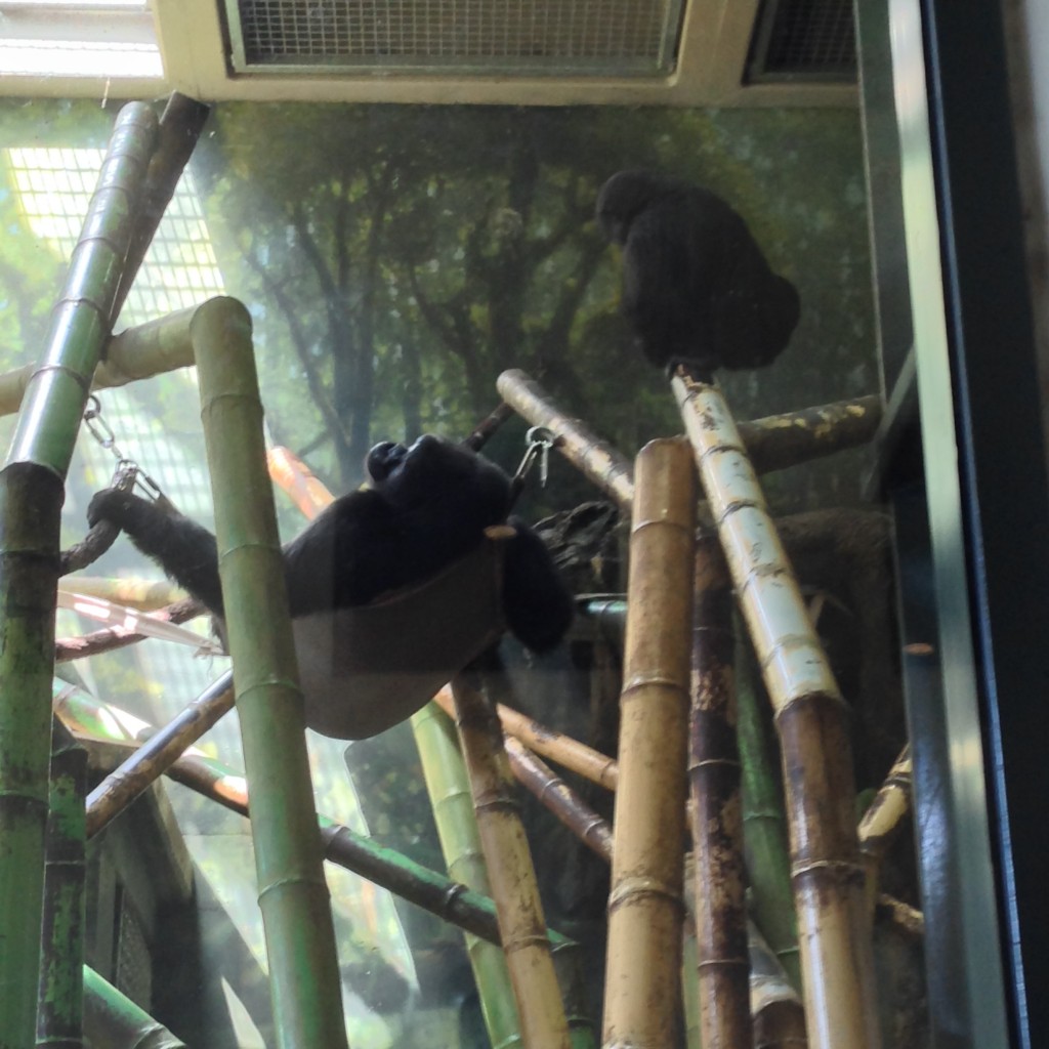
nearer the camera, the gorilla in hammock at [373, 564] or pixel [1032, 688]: pixel [1032, 688]
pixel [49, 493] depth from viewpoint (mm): 4508
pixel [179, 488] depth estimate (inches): 192.2
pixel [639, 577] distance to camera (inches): 187.7
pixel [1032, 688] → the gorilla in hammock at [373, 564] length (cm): 182.6
